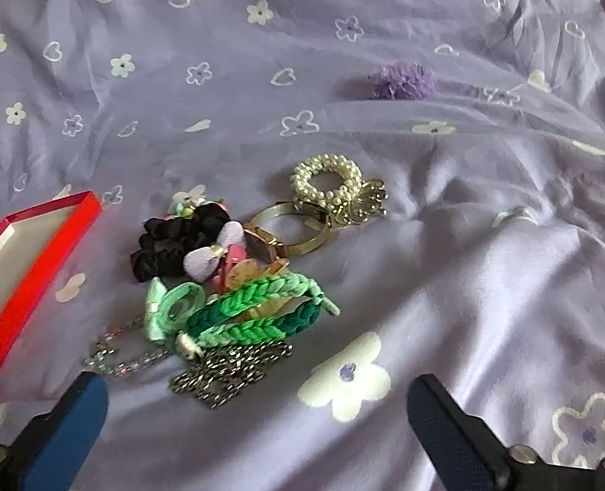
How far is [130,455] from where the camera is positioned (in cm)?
14.9

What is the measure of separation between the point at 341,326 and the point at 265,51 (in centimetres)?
48.4

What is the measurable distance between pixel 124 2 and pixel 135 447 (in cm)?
66.7

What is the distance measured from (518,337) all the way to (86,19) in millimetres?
734

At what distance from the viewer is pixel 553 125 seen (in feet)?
0.98

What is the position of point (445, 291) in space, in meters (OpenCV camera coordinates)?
(0.072, 0.022, 0.179)

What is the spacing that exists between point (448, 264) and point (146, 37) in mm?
595

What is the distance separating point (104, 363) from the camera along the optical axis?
21.6cm

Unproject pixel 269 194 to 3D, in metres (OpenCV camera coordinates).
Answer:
(-0.028, -0.043, 0.320)

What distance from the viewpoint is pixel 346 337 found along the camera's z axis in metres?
0.19

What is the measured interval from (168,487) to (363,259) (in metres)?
0.17

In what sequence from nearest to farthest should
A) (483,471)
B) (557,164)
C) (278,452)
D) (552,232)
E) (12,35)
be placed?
(483,471)
(278,452)
(552,232)
(557,164)
(12,35)

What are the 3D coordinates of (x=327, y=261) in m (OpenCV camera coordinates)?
(0.016, 0.010, 0.244)

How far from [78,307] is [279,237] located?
0.18 meters

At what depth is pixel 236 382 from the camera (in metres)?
0.19

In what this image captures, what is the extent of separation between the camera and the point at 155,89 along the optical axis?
1.789 feet

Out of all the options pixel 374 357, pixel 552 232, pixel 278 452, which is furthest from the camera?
pixel 552 232

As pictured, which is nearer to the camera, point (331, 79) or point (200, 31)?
point (331, 79)

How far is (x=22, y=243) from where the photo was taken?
407 mm

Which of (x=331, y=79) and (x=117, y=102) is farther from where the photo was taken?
(x=117, y=102)

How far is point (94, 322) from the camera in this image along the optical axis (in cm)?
25.4

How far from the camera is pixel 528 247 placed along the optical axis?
18.5cm

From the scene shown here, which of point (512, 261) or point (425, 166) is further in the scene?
point (425, 166)
